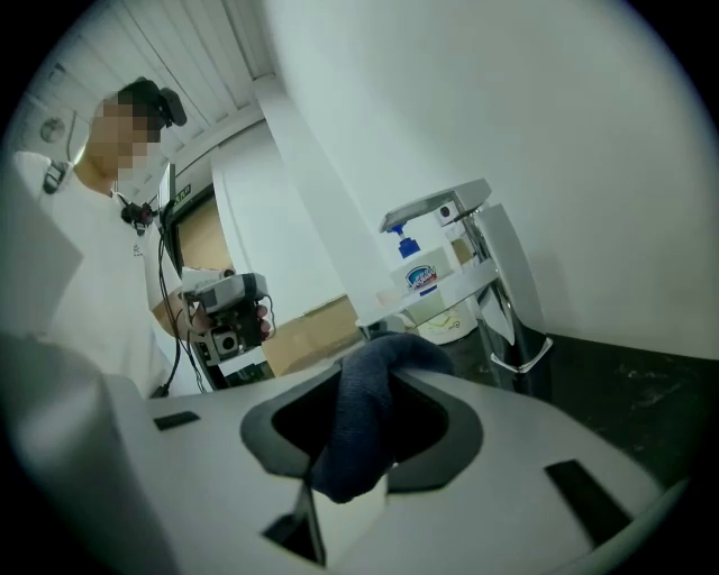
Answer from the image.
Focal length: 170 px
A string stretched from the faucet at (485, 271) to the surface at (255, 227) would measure 50.7 inches.
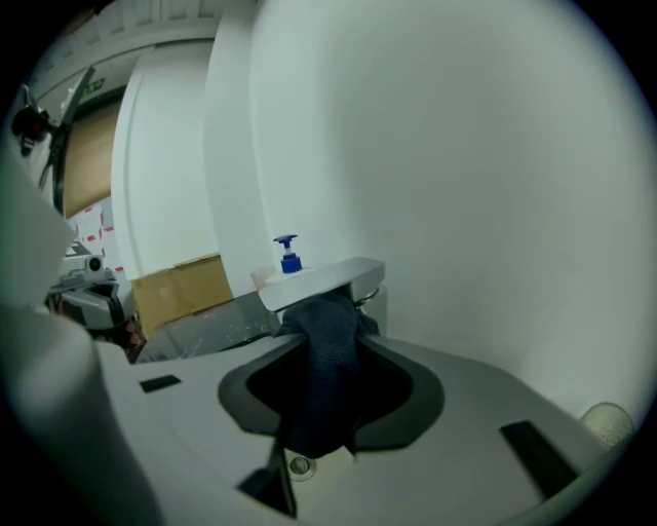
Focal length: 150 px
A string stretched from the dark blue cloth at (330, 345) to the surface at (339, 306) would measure 1.1 inches.
